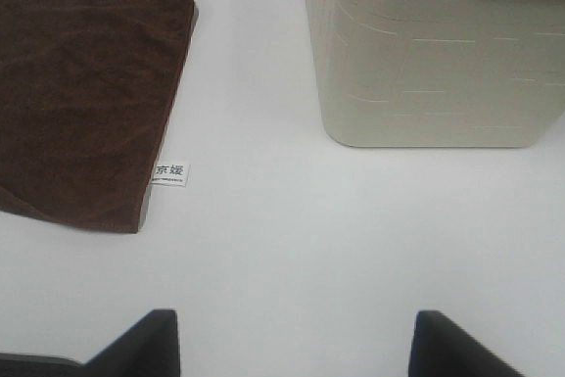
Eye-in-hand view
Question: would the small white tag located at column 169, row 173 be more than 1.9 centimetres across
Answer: yep

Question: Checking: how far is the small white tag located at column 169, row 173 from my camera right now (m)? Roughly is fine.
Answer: It's about 0.44 metres away.

